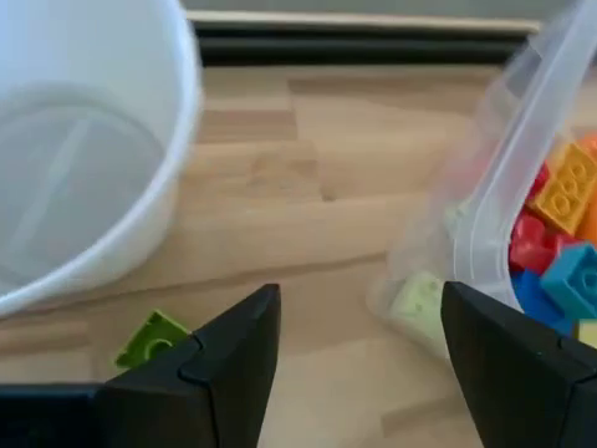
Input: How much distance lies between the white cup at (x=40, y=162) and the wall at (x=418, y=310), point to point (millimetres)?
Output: Straight line: 232 millimetres.
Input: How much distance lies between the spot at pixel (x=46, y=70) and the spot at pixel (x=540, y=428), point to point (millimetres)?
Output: Straight line: 270 millimetres.
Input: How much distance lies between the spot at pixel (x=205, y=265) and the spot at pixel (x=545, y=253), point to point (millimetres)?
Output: Straight line: 202 millimetres.
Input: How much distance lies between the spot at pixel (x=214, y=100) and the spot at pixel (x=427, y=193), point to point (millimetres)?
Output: Straight line: 152 millimetres.
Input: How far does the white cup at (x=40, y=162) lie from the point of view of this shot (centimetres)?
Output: Close to 23.1 centimetres.
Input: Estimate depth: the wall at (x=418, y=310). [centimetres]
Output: It's 24.2 centimetres away.
